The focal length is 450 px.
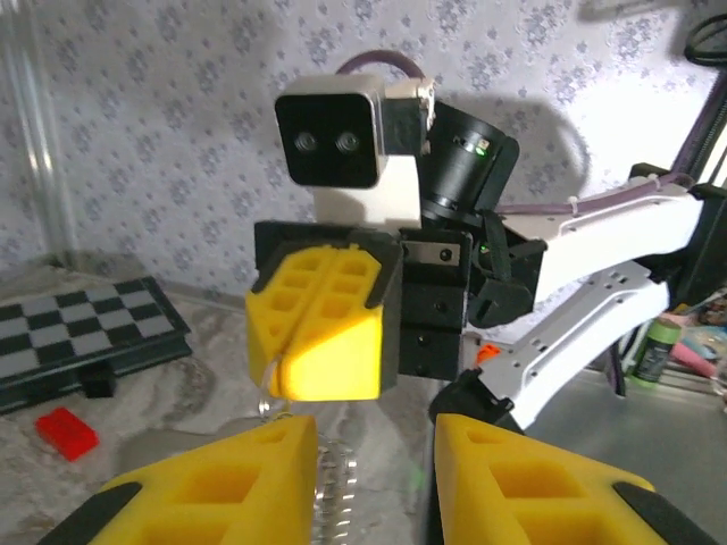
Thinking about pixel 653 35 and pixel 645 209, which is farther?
pixel 653 35

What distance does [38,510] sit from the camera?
16.69 inches

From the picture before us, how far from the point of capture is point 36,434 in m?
0.495

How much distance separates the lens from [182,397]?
0.571 m

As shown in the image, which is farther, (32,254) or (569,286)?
(32,254)

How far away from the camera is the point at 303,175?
192 millimetres

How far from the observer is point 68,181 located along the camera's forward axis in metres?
0.798

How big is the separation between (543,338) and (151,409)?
0.467 meters

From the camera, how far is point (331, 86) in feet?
0.565

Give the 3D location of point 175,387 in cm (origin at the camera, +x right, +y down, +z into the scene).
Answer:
(-25.5, 15.1, 58.5)

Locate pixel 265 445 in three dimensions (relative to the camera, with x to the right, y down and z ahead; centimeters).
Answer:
(-1.8, 3.0, 7.7)

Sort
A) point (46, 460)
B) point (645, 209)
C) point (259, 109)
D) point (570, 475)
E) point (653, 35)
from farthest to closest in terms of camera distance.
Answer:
1. point (259, 109)
2. point (653, 35)
3. point (46, 460)
4. point (645, 209)
5. point (570, 475)

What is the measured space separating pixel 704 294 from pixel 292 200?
1.865 ft

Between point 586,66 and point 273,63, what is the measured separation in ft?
1.424

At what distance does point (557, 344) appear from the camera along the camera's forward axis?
42.6 cm

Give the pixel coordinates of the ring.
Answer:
[264,392]

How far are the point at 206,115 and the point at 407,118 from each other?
62.0 cm

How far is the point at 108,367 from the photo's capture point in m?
0.567
